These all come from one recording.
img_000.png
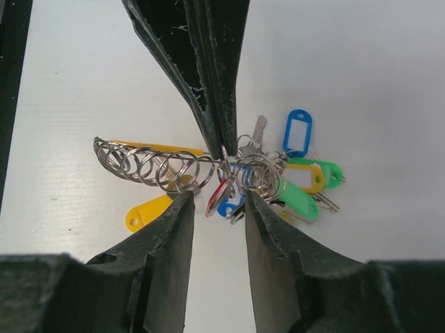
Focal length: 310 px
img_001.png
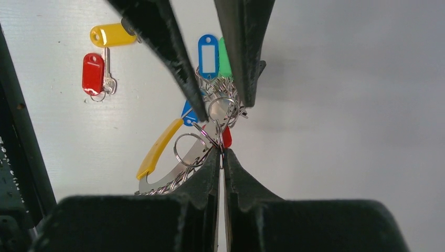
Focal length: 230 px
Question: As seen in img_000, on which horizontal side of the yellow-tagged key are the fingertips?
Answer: Left.

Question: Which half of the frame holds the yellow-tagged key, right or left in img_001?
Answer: Left.

